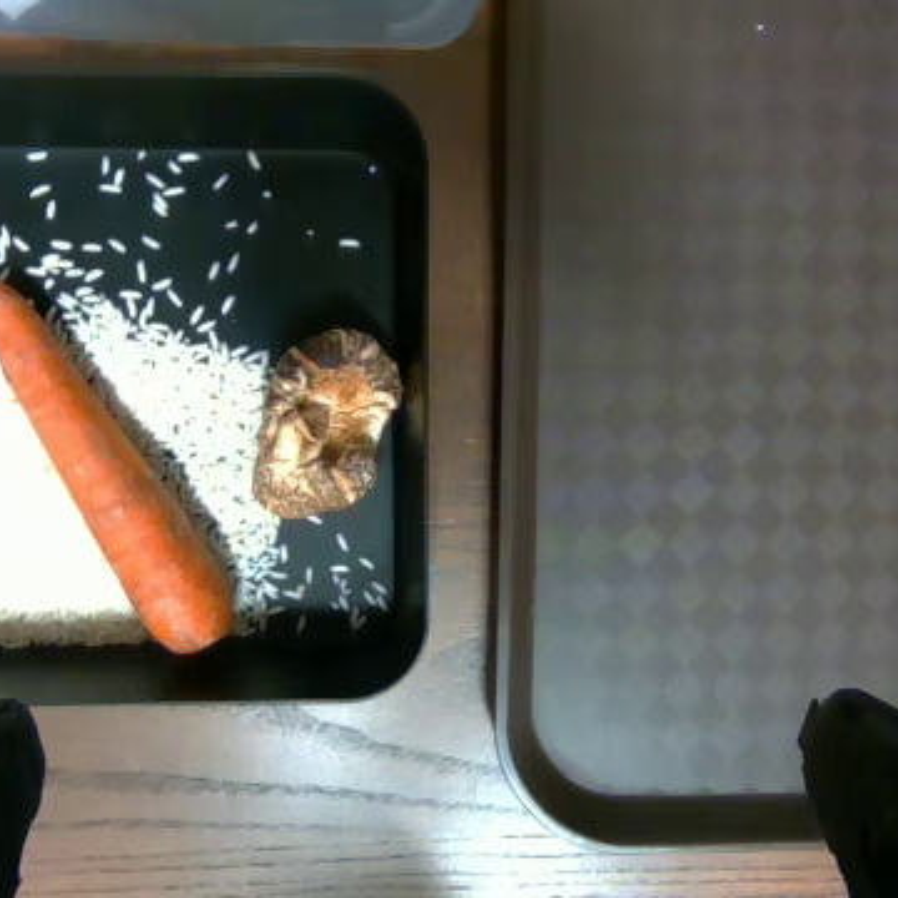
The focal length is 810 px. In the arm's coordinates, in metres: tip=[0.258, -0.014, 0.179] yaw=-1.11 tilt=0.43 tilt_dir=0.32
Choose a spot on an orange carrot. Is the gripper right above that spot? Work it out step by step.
Orange carrot: at (173, 577)
Going straight down, the gripper lands at: (387, 532)
Offset right in the picture: about -0.068 m
Offset up in the picture: about -0.011 m
Picture right, in the arm's axes = (cos(yaw), sin(yaw)) = (cos(-1.11), sin(-1.11)) = (0.445, -0.896)
Picture up, in the arm's axes = (-sin(yaw), cos(yaw)) = (0.896, 0.445)
Move = offset right * picture right + offset up * picture up = -0.068 * (0.445, -0.896) + (-0.011) * (0.896, 0.445) = (-0.040, 0.056) m
New position = tip + move = (0.258, -0.014) + (-0.040, 0.056) = (0.218, 0.042) m
Distance to move = sqrt((-0.040)^2 + 0.056^2) = 0.069 m
Lined up (within 0.02 m)? 0.069 >= 0.02, so no
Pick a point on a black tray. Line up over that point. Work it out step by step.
Black tray: at (283, 113)
Going straight down, the gripper lands at: (387, 532)
Offset right in the picture: about -0.035 m
Offset up in the picture: about 0.138 m
Picture right, in the arm's axes = (cos(yaw), sin(yaw)) = (cos(-1.11), sin(-1.11)) = (0.445, -0.896)
Picture up, in the arm's axes = (-sin(yaw), cos(yaw)) = (0.896, 0.445)
Move = offset right * picture right + offset up * picture up = -0.035 * (0.445, -0.896) + 0.138 * (0.896, 0.445) = (0.108, 0.093) m
New position = tip + move = (0.258, -0.014) + (0.108, 0.093) = (0.366, 0.079) m
Distance to move = sqrt(0.108^2 + 0.093^2) = 0.143 m
Already lined up (within 0.02 m)? 0.143 >= 0.02, so no
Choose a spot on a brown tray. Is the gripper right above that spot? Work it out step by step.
Brown tray: at (859, 345)
Going straight down, the gripper lands at: (387, 532)
Offset right in the picture: about 0.167 m
Offset up in the picture: about 0.068 m
Picture right, in the arm's axes = (cos(yaw), sin(yaw)) = (cos(-1.11), sin(-1.11)) = (0.445, -0.896)
Picture up, in the arm's axes = (-sin(yaw), cos(yaw)) = (0.896, 0.445)
Move = offset right * picture right + offset up * picture up = 0.167 * (0.445, -0.896) + 0.068 * (0.896, 0.445) = (0.135, -0.119) m
New position = tip + move = (0.258, -0.014) + (0.135, -0.119) = (0.393, -0.133) m
Distance to move = sqrt(0.135^2 + (-0.119)^2) = 0.180 m
Lined up (within 0.02 m)? 0.180 >= 0.02, so no
